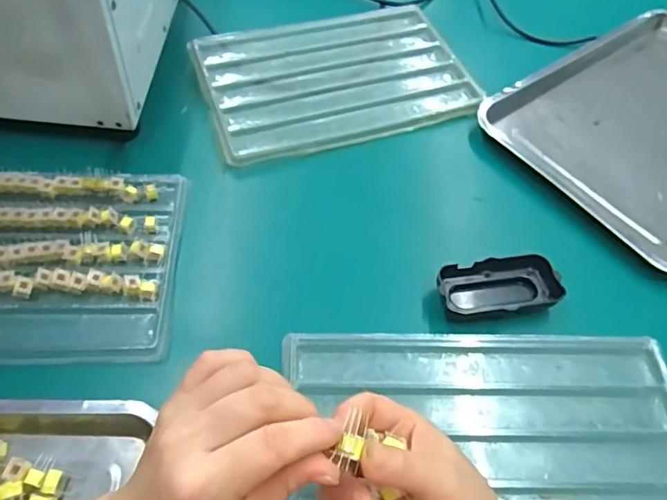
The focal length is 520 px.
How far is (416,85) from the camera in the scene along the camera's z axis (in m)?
0.659

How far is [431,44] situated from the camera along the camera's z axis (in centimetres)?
70.0

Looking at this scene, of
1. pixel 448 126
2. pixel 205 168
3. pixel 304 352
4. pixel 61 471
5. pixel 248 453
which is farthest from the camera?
pixel 448 126

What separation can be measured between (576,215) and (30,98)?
0.597m

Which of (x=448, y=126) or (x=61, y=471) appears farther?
(x=448, y=126)

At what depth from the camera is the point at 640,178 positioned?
23.35 inches

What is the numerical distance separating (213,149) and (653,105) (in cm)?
53.6

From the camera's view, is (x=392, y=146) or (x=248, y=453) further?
(x=392, y=146)

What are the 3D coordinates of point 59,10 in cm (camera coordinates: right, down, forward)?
(-24.1, -21.1, 44.1)

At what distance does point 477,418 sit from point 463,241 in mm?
240

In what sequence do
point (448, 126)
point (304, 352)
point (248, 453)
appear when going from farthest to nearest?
point (448, 126), point (304, 352), point (248, 453)

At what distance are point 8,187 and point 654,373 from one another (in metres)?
0.626

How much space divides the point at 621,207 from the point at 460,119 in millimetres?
197

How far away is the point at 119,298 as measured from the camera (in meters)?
0.464

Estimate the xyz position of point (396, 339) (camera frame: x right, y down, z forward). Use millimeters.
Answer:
(54, 78, 455)

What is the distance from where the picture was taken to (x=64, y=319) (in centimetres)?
44.8

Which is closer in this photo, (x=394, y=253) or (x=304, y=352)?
(x=304, y=352)

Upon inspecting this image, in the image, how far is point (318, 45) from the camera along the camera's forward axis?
700mm

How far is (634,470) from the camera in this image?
417mm

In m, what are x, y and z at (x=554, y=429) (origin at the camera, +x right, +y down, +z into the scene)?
(0.179, 0.146, 0.432)

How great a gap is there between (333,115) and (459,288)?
26.4cm

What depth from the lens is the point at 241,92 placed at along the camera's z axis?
620 millimetres

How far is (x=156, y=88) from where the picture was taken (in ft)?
1.964
